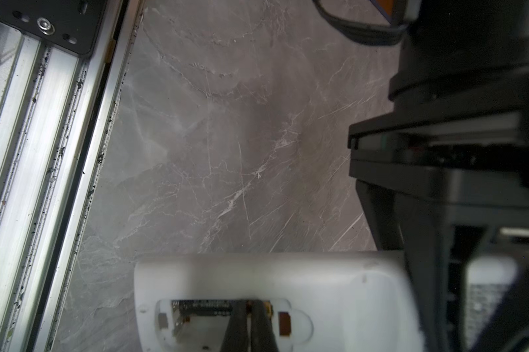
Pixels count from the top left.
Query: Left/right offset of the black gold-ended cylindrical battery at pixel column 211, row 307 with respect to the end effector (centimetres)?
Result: 1.6 cm to the left
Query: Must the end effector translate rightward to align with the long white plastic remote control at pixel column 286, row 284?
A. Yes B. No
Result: A.
